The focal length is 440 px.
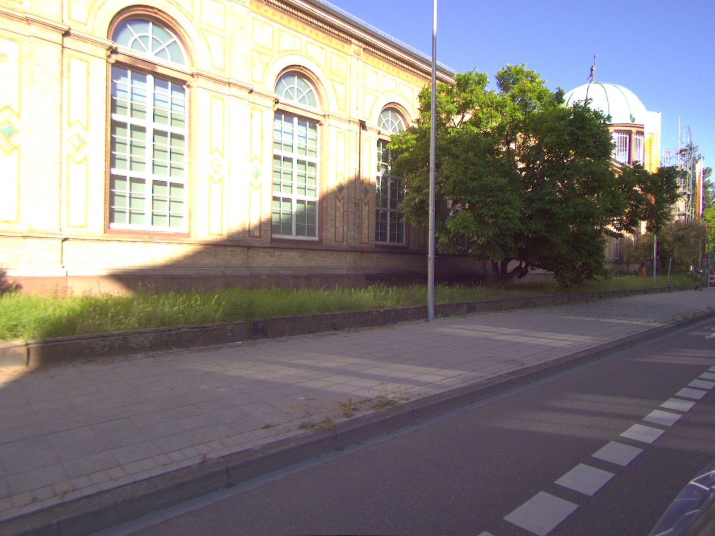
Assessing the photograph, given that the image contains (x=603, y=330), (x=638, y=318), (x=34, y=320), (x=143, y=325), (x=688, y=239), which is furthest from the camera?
(x=688, y=239)

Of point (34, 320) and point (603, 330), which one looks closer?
point (34, 320)

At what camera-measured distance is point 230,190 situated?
43.7 ft

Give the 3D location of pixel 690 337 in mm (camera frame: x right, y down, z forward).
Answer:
(7435, 1500, 10112)

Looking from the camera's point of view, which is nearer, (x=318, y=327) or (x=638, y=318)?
(x=318, y=327)

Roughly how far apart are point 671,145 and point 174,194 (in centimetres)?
4771

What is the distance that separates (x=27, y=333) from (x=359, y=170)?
512 inches

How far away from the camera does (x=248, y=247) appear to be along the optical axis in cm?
1381

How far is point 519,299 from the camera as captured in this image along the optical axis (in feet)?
45.5

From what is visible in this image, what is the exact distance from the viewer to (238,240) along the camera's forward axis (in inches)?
531

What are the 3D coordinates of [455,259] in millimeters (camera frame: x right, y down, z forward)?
(4718, -393, 21553)

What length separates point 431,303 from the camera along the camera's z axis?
1065cm

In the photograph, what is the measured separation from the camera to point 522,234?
14573 mm

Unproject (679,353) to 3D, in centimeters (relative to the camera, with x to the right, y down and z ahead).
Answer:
(585, 149, 821)

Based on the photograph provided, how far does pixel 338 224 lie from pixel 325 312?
824cm

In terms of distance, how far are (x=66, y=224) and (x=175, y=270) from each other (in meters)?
2.80

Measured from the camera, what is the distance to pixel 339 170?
1639 centimetres

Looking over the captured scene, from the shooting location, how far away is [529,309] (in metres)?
13.0

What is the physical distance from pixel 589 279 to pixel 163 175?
18.6 m

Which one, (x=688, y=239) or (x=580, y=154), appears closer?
(x=580, y=154)

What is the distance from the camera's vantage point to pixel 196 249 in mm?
12665

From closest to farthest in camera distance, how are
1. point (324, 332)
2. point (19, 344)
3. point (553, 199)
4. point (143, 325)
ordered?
point (19, 344)
point (143, 325)
point (324, 332)
point (553, 199)

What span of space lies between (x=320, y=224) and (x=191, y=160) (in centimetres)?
510
